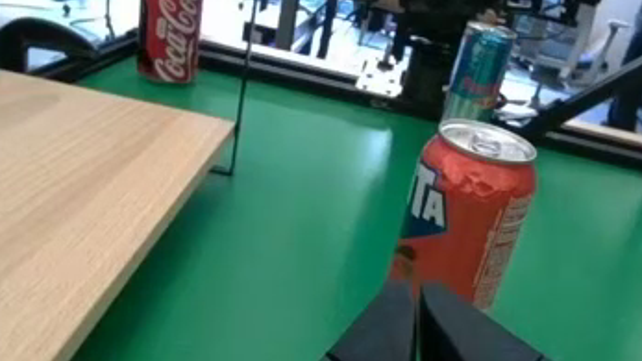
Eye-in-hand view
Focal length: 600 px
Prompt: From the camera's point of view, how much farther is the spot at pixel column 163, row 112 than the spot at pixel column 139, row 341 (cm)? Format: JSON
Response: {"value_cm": 18.5}

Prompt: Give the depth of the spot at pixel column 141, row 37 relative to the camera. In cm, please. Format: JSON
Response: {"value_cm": 68.0}

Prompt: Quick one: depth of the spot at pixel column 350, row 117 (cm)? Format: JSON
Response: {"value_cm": 72.5}

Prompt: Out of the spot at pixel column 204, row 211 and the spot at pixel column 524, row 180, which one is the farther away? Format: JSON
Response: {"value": "spot at pixel column 204, row 211"}

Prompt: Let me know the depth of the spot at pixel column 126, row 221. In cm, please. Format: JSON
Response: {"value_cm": 31.1}

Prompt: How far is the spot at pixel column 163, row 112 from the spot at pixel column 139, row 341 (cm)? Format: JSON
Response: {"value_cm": 23.0}

